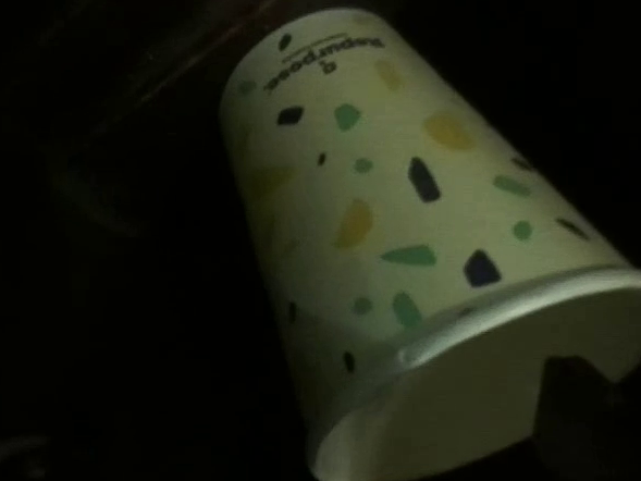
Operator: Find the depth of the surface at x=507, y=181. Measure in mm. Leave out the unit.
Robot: 202
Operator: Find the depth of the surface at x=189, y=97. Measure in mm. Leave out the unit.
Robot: 246
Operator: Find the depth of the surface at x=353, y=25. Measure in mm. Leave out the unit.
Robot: 243
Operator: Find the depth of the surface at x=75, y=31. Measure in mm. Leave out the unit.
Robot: 212
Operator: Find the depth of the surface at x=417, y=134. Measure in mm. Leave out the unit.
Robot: 213
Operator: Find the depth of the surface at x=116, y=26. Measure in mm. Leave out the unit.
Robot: 217
